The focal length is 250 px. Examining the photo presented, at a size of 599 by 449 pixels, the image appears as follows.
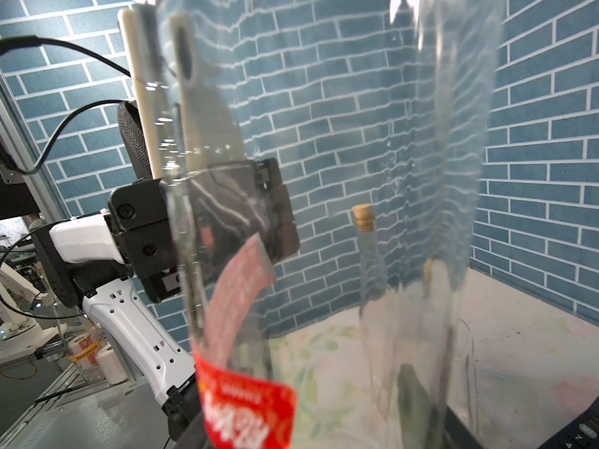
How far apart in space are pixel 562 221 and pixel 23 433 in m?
1.309

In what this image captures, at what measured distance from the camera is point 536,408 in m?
0.358

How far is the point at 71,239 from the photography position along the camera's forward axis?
0.383m

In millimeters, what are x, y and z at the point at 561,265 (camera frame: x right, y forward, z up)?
(592, 523, -85)

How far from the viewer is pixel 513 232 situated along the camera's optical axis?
0.624m

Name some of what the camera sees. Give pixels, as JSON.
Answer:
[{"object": "label", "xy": [246, 412]}, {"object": "bottle", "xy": [370, 258]}]

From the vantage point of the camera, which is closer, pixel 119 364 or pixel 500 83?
pixel 500 83

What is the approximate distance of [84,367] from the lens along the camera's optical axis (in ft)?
2.432

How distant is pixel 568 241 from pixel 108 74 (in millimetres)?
1057

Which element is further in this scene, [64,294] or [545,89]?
[545,89]

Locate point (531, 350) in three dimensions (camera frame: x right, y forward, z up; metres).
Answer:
(0.452, 0.450, -0.228)

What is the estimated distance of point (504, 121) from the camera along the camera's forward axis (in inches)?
22.75

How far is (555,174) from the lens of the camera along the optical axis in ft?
1.628

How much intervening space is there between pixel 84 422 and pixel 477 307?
96.6cm

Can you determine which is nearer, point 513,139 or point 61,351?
point 513,139

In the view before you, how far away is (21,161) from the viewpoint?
23.10 inches

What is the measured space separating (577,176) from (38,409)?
1.356 meters

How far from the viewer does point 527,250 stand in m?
0.594
